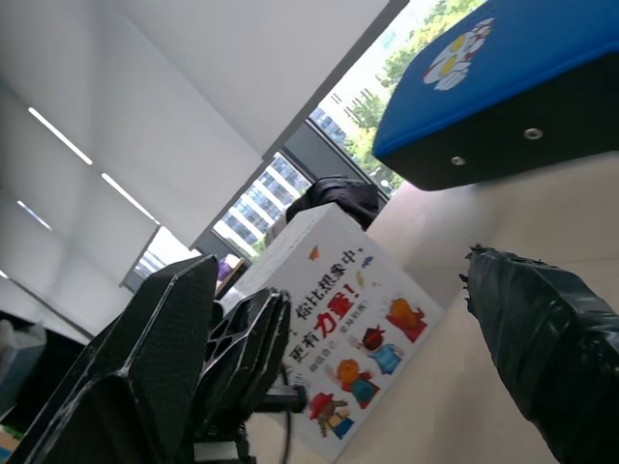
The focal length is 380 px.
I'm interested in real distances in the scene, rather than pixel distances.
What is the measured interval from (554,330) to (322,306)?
23.4 centimetres

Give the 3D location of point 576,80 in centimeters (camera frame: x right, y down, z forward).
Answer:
(17.9, -10.1, 24.7)

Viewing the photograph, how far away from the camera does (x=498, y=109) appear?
0.29 metres

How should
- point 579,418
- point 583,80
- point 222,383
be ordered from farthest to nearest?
point 583,80, point 222,383, point 579,418

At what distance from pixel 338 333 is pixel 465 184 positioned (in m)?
0.22

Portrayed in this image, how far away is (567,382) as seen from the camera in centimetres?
6.3

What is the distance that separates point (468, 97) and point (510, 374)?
28.5cm

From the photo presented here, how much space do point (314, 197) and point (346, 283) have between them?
60.0 centimetres

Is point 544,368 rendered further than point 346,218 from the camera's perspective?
No

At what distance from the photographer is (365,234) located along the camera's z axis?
0.977 ft

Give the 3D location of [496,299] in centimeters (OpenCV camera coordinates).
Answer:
(4.3, 1.5, 8.6)

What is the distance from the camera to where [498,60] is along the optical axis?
0.30 meters

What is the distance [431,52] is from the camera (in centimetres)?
41.5

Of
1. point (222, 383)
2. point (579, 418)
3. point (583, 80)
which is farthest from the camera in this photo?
point (583, 80)

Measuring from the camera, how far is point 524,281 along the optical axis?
7.6 cm

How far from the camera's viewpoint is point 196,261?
3.49 inches

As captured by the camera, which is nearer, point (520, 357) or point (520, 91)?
point (520, 357)

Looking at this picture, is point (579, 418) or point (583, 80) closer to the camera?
point (579, 418)

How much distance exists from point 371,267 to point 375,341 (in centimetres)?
5.8

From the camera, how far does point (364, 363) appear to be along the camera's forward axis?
299 mm

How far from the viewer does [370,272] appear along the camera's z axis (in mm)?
298

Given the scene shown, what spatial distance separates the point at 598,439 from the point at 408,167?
369mm

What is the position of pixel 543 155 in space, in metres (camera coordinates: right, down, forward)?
(0.204, -0.068, 0.322)
